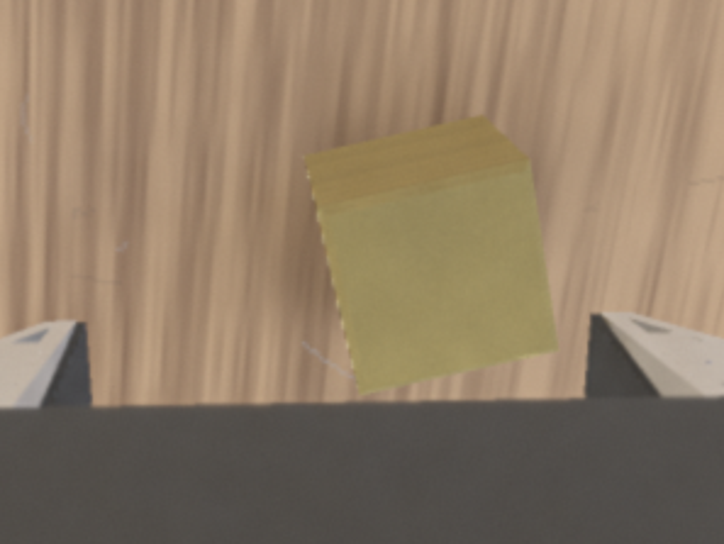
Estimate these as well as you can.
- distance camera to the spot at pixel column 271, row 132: 154 mm
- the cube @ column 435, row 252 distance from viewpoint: 134 mm
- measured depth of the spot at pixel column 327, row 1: 147 mm
